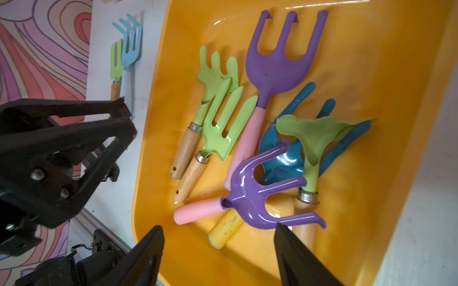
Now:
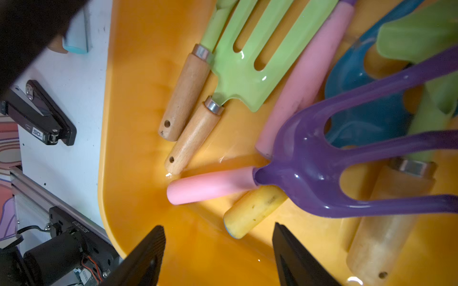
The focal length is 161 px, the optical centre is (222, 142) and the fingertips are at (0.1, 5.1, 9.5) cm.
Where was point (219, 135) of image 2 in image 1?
[206, 176]
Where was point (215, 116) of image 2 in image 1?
[202, 163]
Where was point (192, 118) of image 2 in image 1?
[189, 165]
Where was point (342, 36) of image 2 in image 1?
[262, 121]
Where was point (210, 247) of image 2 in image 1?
[202, 258]
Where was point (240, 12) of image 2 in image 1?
[214, 105]
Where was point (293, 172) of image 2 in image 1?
[241, 200]
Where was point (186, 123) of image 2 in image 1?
[186, 168]
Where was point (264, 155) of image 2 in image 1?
[227, 189]
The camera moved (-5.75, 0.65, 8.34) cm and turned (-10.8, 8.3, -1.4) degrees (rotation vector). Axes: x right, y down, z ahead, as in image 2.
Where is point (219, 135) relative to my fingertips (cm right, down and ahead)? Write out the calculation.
Same point in image 1: (206, 176)
Lens distortion: small
Corrected for the turn = (206, 176) rotated by (10.8, -8.3, 1.4) degrees = (182, 145)
Shift in x = 182 - 219 = -37 px
Pixels from centre = 182 - 222 = -40 px
Depth = (focal length * move right - pixels from centre * move ahead) / shift = (161 * (-5.75) - (-40) * 8.34) / (-37) = (-925.75 - (-333.6)) / (-37) = -592.15 / (-37) = 16.0 cm
Right of the camera = (x - centre x) * depth / focal length = (219 - 222) * 16.0 / 161 = -0.3 cm
Down from the camera = (y - centre y) * depth / focal length = (135 - 142) * 16.0 / 161 = -0.7 cm
From the fingertips = (right, down, depth) - fingertips = (-0.3, -0.7, 16.0) - (0.1, 5.1, 9.5) = (-0.4, -5.8, 6.5) cm
Would closing now pinch that exact spot? no
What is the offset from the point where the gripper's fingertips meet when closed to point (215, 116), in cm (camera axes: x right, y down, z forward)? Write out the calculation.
Same point in image 1: (202, 163)
Lens distortion: small
Corrected for the turn = (202, 163) rotated by (10.8, -8.3, 1.4) degrees = (178, 132)
Shift in x = 178 - 215 = -37 px
Pixels from centre = 178 - 222 = -44 px
Depth = (focal length * move right - pixels from centre * move ahead) / shift = (161 * (-5.75) - (-44) * 8.34) / (-37) = (-925.75 - (-366.96)) / (-37) = -558.79 / (-37) = 15.1 cm
Right of the camera = (x - centre x) * depth / focal length = (215 - 222) * 15.1 / 161 = -0.7 cm
Down from the camera = (y - centre y) * depth / focal length = (116 - 142) * 15.1 / 161 = -2.4 cm
From the fingertips = (right, down, depth) - fingertips = (-0.7, -2.4, 15.1) - (0.1, 5.1, 9.5) = (-0.8, -7.5, 5.6) cm
Would closing now pinch that exact spot? no
